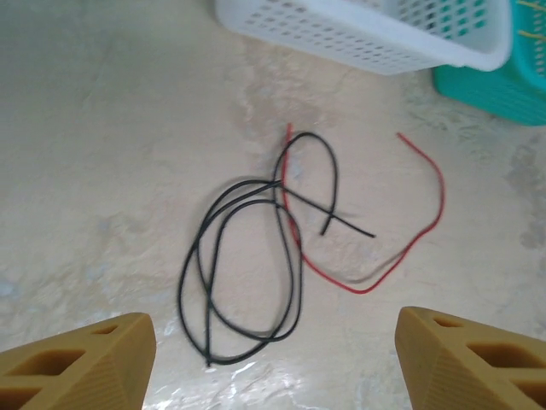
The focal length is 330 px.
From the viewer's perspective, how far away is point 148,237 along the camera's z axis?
0.237 metres

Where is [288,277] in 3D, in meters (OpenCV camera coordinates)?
(0.016, 0.063, 0.282)

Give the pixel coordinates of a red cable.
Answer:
(441, 202)

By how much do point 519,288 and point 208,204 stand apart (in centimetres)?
42.2

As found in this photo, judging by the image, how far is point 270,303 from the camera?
0.893 ft

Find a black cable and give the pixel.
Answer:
(298, 278)

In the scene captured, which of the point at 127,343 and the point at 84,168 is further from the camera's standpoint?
the point at 84,168

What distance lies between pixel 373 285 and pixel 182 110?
0.234 metres

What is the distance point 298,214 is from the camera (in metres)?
0.292

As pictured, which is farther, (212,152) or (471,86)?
(471,86)

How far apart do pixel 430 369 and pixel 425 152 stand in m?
0.342

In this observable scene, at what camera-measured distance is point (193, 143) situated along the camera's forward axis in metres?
0.258

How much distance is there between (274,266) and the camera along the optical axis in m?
0.277

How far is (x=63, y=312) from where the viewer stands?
209mm

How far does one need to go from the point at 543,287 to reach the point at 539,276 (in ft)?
0.058

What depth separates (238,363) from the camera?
0.255 metres

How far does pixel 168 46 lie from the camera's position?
25.7 centimetres

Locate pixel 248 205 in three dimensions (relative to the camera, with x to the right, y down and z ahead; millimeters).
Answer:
(-17, 2, 272)

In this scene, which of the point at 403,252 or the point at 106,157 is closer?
the point at 106,157
